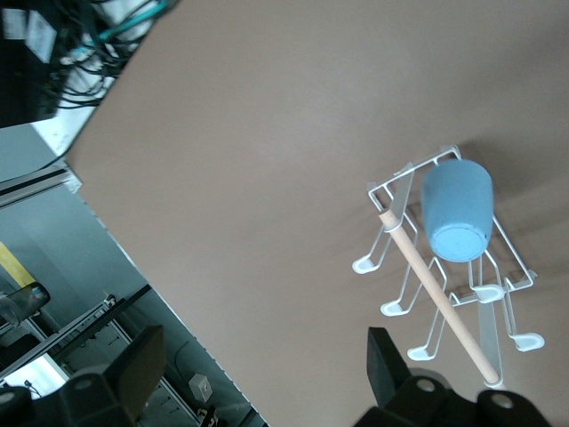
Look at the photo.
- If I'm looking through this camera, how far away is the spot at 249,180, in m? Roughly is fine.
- The depth is 0.61 meters.
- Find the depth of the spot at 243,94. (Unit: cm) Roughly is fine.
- I'd say 54 centimeters.
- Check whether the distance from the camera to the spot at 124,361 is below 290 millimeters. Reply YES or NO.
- YES
